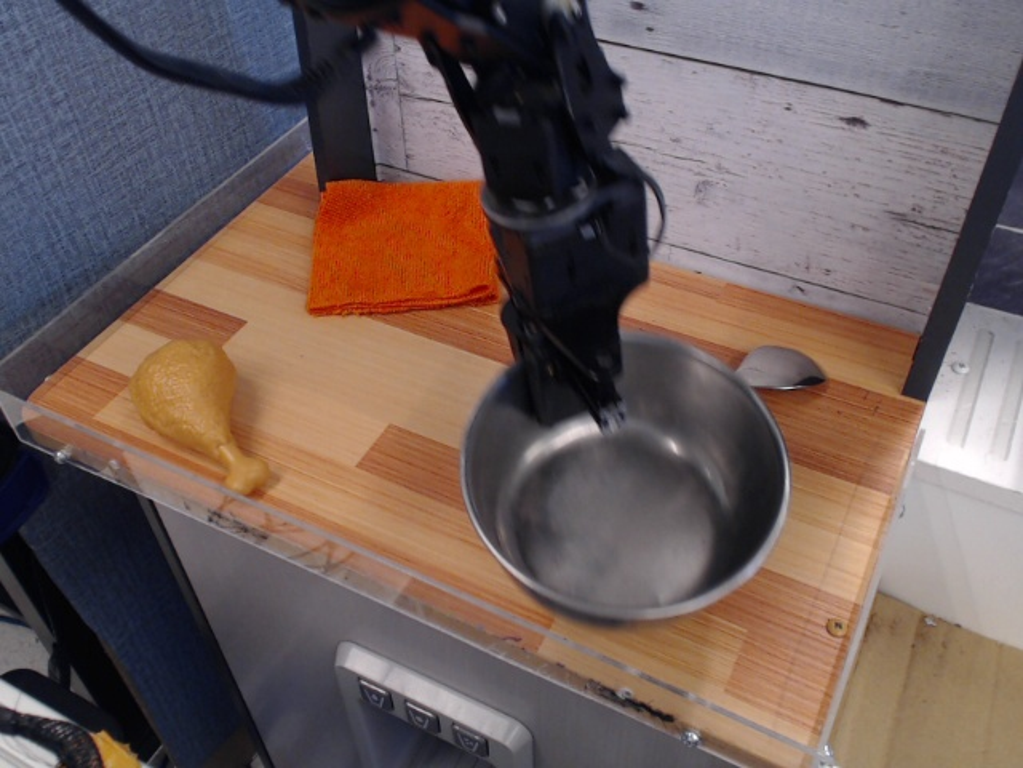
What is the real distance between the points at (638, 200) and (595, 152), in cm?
2.8
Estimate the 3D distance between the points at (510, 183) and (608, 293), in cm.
6.0
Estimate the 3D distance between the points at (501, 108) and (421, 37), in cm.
4.6
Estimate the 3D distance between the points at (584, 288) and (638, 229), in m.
0.029
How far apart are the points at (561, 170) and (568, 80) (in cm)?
3.6
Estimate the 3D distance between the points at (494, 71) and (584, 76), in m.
0.041
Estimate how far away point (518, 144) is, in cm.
30.8
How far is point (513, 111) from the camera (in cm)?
30.2
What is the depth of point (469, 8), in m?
0.247
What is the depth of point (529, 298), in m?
0.353
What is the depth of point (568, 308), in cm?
35.4
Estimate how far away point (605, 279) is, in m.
0.355
